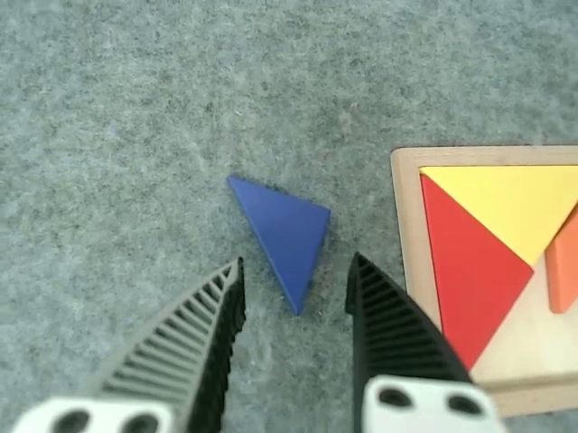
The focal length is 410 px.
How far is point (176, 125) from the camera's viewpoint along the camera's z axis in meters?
0.189

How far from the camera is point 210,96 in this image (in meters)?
0.195

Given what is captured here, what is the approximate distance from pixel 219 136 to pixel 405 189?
0.297 feet

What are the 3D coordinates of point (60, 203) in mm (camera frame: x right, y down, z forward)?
(-96, -6, 174)

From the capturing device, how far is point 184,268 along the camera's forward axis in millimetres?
175

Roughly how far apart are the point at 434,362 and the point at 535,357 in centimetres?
13.3

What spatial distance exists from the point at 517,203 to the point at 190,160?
0.510 ft

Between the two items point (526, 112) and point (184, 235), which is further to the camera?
point (526, 112)

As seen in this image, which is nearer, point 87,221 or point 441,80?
point 87,221

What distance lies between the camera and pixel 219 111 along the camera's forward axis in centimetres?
19.4

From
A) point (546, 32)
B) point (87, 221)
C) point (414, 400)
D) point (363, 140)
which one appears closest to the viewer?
point (414, 400)

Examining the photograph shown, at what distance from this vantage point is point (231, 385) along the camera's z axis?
0.167 m

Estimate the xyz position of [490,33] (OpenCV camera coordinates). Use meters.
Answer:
(0.113, -0.102, 0.227)

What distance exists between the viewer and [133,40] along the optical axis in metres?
0.196

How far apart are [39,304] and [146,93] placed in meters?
0.102

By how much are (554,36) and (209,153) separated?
0.207m

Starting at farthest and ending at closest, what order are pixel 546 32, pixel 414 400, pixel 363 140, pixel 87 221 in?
1. pixel 546 32
2. pixel 363 140
3. pixel 87 221
4. pixel 414 400

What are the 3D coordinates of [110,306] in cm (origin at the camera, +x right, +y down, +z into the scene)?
(-7.2, 3.6, 16.7)

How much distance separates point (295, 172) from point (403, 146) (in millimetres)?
57

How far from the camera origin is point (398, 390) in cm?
7.6

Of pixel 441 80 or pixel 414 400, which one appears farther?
pixel 441 80

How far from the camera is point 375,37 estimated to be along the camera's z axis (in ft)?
0.708

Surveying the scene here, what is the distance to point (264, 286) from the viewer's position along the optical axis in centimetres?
17.8
